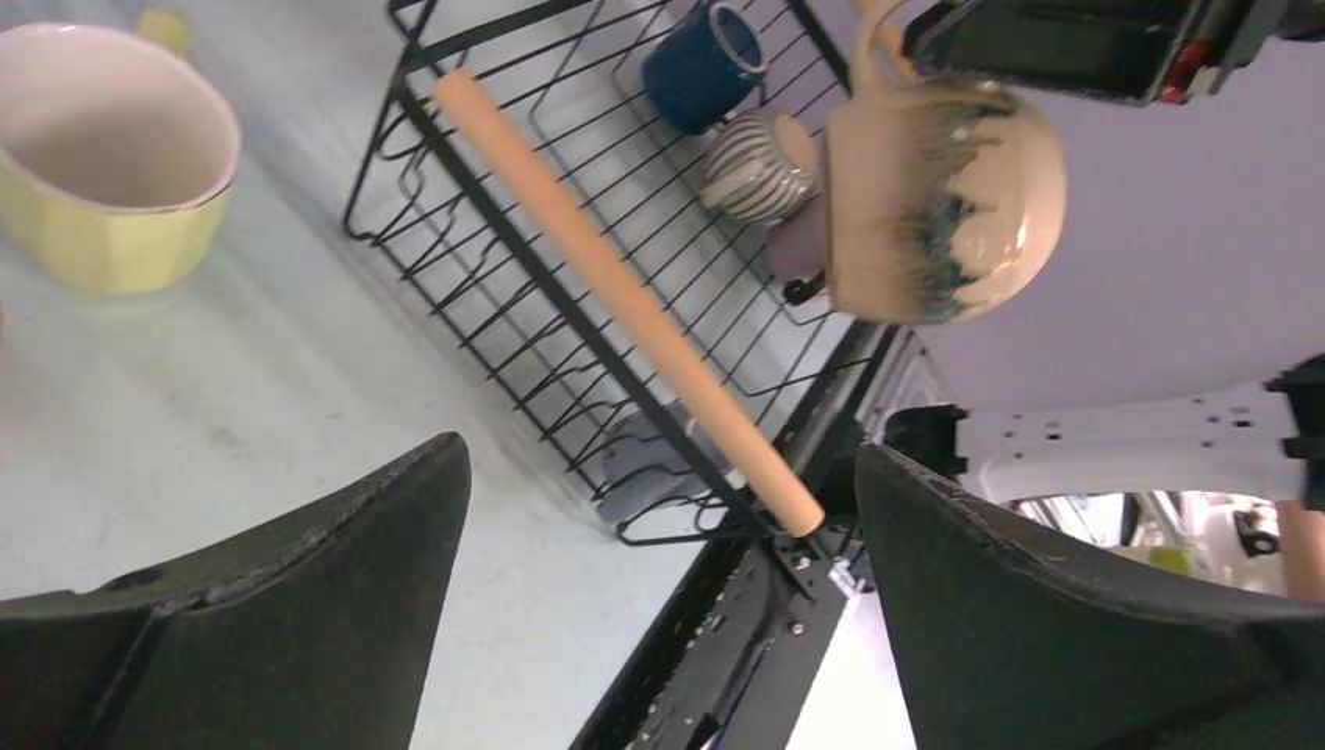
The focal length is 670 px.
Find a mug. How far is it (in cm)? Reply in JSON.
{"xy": [761, 157], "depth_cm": 58.0}
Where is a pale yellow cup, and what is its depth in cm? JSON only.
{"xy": [117, 124], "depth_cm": 28.9}
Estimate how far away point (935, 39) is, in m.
0.24
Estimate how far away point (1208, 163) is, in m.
0.60
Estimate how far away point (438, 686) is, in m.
0.37
